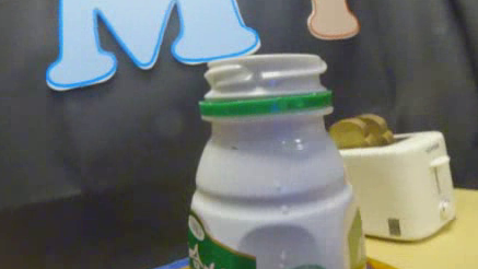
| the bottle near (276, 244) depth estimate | 88 mm. |
